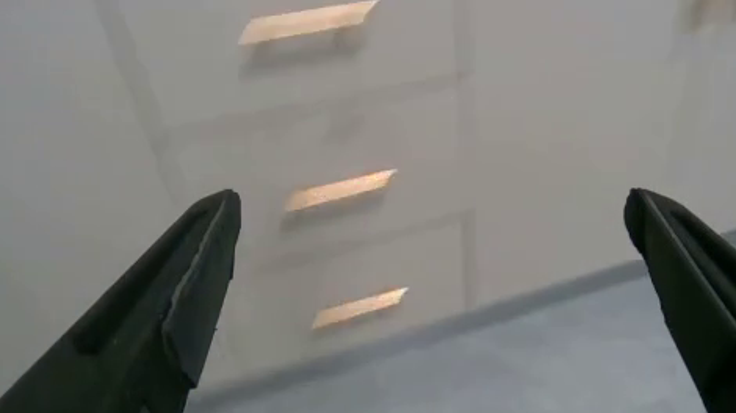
camera depth of pixel x=425, y=197 ... 76.3 centimetres
pixel x=633, y=119 distance from viewpoint ... 79.2 centimetres
distance camera to pixel x=432, y=79 ... 67.0 centimetres
pixel x=650, y=396 depth value ... 77.8 centimetres
pixel x=650, y=396 ↔ pixel x=425, y=197 distance ... 47.5 centimetres
pixel x=201, y=182 depth from viewpoint ... 66.8 centimetres
